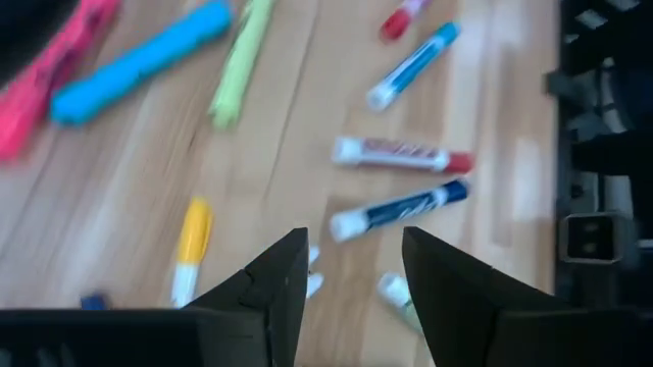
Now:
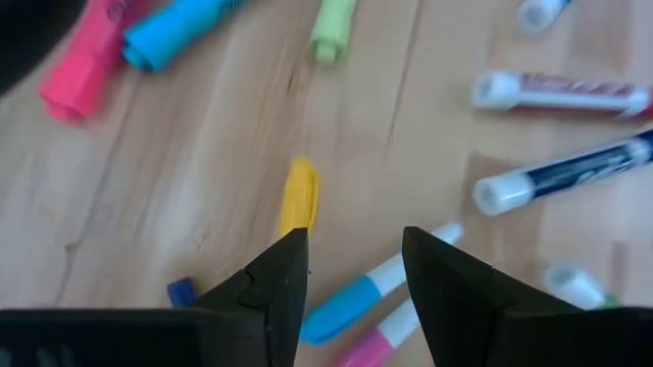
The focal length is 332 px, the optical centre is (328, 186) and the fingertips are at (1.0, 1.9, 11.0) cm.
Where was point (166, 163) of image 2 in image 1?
[82, 201]
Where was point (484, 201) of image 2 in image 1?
[335, 231]
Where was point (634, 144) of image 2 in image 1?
[437, 191]
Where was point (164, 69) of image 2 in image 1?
[84, 125]
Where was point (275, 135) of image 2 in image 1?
[178, 180]
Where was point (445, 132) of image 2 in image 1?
[311, 179]
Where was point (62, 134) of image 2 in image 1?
out of view
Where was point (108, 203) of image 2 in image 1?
[26, 233]
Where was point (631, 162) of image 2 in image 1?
[433, 203]
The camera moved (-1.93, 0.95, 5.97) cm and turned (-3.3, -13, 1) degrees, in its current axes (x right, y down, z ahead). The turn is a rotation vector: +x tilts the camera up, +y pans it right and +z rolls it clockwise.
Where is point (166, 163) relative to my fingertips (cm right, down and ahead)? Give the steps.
Match in image 1: (82, 201)
Lens distortion: small
With the camera's turn undone = (82, 201) rotated by (3.3, 13, -1) degrees = (184, 184)
Parallax in y = 184 - 163 = 21 px
Pixels from centre = 184 - 186 = -2 px
Depth = (focal length * move down - pixels from centre * move ahead) / parallax = (332 * 0.95 - (-2) * 5.97) / 21 = (315.4 - (-11.94)) / 21 = 327.34 / 21 = 15.6 cm
Right of the camera = (x - centre x) * depth / focal length = (166 - 328) * 15.6 / 332 = -7.6 cm
Down from the camera = (y - centre y) * depth / focal length = (163 - 186) * 15.6 / 332 = -1.1 cm
From the fingertips = (right, down, depth) - fingertips = (-7.6, -1.1, 15.6) - (1.0, 1.9, 11.0) = (-8.6, -3.0, 4.6) cm
Would the fingertips close on that exact spot? no
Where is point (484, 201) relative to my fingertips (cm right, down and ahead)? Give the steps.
Match in image 1: (335, 231)
Lens distortion: small
With the camera's turn undone = (335, 231) rotated by (3.3, 13, -1) degrees = (412, 212)
Parallax in x = 412 - 484 = -72 px
Pixels from centre = 412 - 328 = 84 px
Depth = (focal length * move right - pixels from centre * move ahead) / parallax = (332 * (-1.93) - 84 * 5.97) / (-72) = (-640.76 - 501.48) / (-72) = -1142.24 / (-72) = 15.9 cm
Right of the camera = (x - centre x) * depth / focal length = (484 - 328) * 15.9 / 332 = 7.5 cm
Down from the camera = (y - centre y) * depth / focal length = (201 - 186) * 15.9 / 332 = 0.7 cm
From the fingertips = (right, down, depth) - fingertips = (7.5, 0.7, 15.9) - (1.0, 1.9, 11.0) = (6.5, -1.2, 4.9) cm
Would the fingertips close on that exact spot? no
